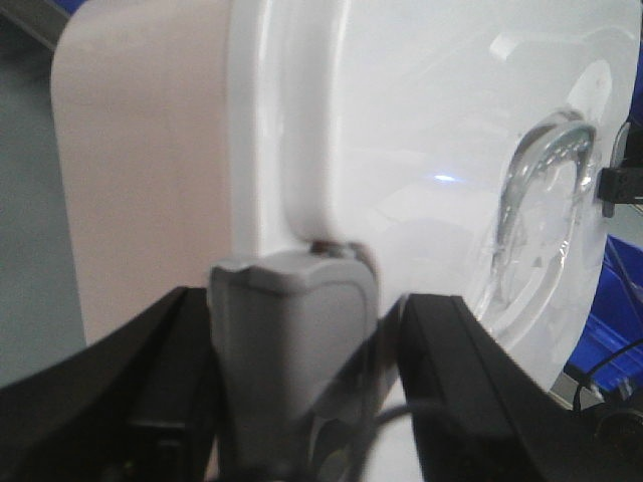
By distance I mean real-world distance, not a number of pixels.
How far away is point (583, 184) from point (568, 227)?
0.021 metres

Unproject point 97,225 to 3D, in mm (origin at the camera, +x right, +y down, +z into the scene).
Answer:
(-58, 2, 136)

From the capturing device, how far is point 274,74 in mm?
92

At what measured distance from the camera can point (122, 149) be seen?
0.388 ft

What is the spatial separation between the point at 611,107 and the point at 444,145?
0.153 meters

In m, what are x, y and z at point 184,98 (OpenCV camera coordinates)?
(-0.025, -0.024, 0.101)

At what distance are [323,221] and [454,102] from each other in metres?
0.053

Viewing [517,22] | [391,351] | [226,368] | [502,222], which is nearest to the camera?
[226,368]

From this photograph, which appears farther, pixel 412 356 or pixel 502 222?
pixel 502 222

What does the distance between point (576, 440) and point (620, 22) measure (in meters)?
0.202

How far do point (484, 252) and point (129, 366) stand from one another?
0.133 meters

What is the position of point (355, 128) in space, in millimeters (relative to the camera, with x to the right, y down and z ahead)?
(9, -18, 100)

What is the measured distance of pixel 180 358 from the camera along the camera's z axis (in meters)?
0.087

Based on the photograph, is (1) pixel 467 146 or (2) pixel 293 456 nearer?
(2) pixel 293 456

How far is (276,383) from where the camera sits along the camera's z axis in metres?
0.092

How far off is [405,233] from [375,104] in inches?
1.17

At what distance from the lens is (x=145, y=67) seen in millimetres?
106

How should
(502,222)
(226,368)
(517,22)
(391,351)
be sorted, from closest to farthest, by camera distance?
(226,368), (391,351), (517,22), (502,222)

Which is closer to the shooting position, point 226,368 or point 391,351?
point 226,368

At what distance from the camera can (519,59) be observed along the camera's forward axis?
0.150 metres

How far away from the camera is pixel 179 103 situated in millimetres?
103

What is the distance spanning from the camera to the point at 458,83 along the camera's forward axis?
0.414ft

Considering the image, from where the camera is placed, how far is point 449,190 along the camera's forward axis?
5.45 inches
